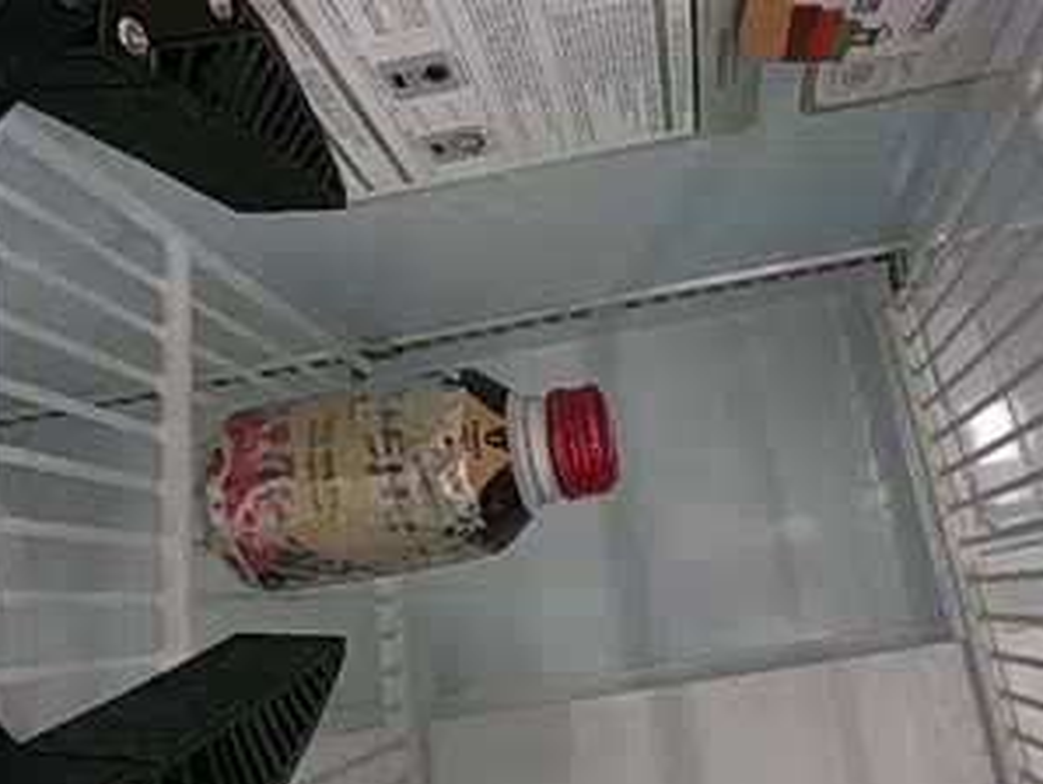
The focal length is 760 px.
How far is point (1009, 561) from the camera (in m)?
0.334
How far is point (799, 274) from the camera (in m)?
0.386
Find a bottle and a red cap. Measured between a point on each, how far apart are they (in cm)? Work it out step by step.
Bottle: at (369, 484), depth ≈ 23.3 cm
Red cap: at (579, 418), depth ≈ 24.4 cm
Offset across the image ≈ 6.7 cm
Depth offset = 24.4 - 23.3 = 1.1 cm
Total distance = sqrt(offset across the image^2 + depth offset^2) = sqrt(6.7^2 + 1.1^2) = 6.8 cm
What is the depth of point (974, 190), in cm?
27.7
